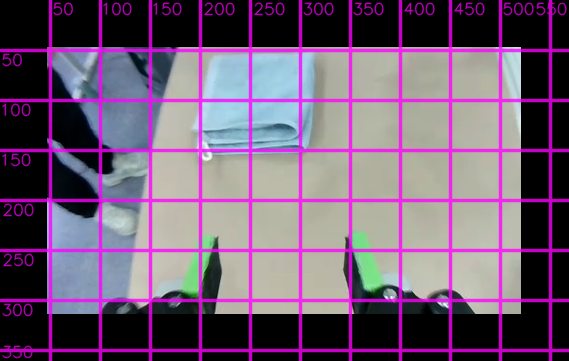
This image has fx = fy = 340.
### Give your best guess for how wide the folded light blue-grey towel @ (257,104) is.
The breadth of the folded light blue-grey towel @ (257,104) is about 180 millimetres.

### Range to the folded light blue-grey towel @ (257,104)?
The folded light blue-grey towel @ (257,104) is at a depth of 529 millimetres.

